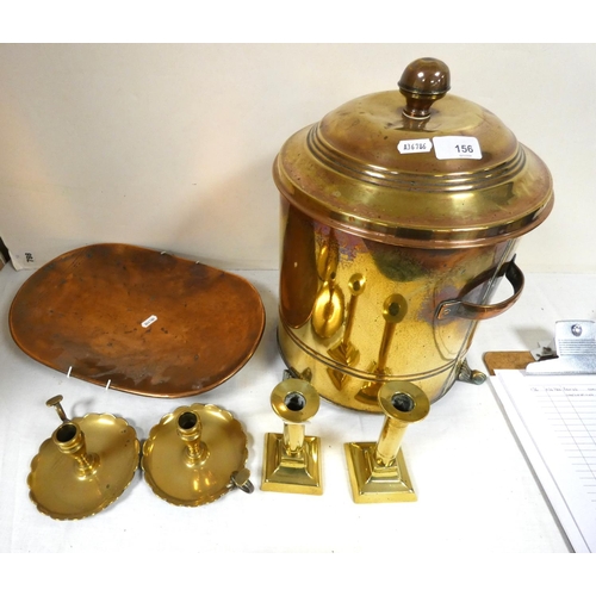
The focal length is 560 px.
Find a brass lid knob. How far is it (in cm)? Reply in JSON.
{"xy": [423, 86], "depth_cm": 55.2}
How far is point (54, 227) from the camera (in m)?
0.91
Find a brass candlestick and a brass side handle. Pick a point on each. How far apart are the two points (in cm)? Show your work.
Brass candlestick: pixel (386, 453), depth ~ 64.3 cm
Brass side handle: pixel (485, 308), depth ~ 60.1 cm
Gap across the image ~ 19.5 cm
Depth gap = 64.3 - 60.1 = 4.2 cm
Total distance = sqrt(gap across the image**2 + depth gap**2) = sqrt(19.5**2 + 4.2**2) = 19.9 cm
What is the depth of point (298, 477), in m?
0.65
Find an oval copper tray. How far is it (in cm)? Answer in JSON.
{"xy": [138, 321], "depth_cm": 84.6}
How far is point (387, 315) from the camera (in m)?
0.61
